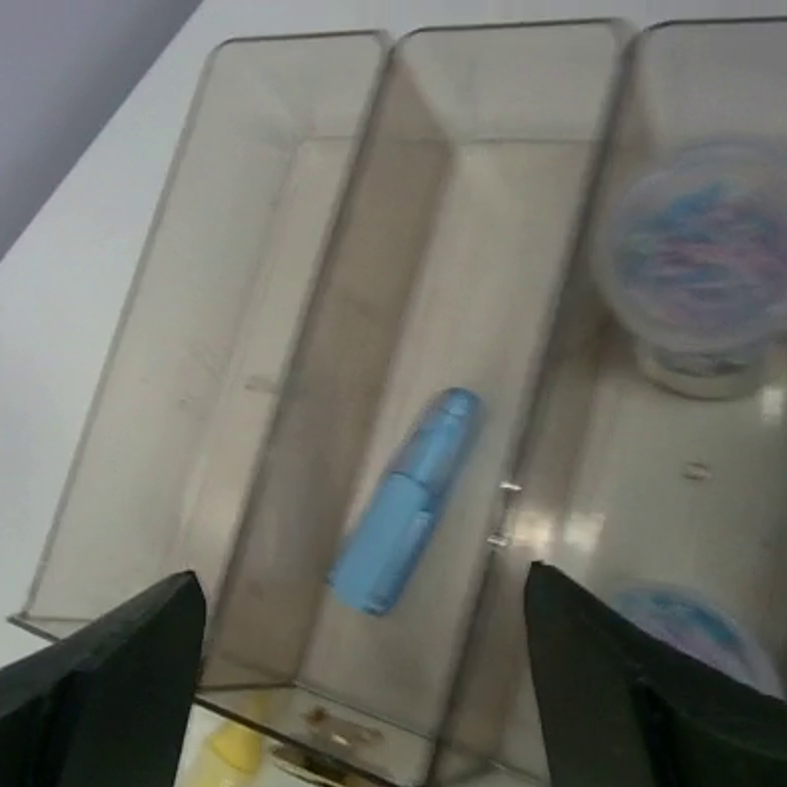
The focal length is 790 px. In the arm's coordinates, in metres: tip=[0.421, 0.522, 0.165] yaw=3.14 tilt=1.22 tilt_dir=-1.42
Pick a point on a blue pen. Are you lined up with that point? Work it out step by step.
Blue pen: at (394, 530)
Going straight down, the gripper lands at: (466, 629)
Error right in the image ≈ -0.037 m
Error up in the image ≈ 0.041 m
Image right, in the arm's axes = (cos(yaw), sin(yaw)) = (cos(3.14), sin(3.14)) = (-1.000, 0.002)
Image up, in the arm's axes = (-sin(yaw), cos(yaw)) = (-0.002, -1.000)
Move = error right × image right + error up × image up = -0.037 × (-1.000, 0.002) + 0.041 × (-0.002, -1.000) = (0.037, -0.041) m
Goal = tip + move = (0.421, 0.522) + (0.037, -0.041) = (0.458, 0.481) m
Length of the move = √(0.037² + (-0.041)²) = 0.055 m
Lined up (within 0.02 m)? 0.055 ≥ 0.02, so no
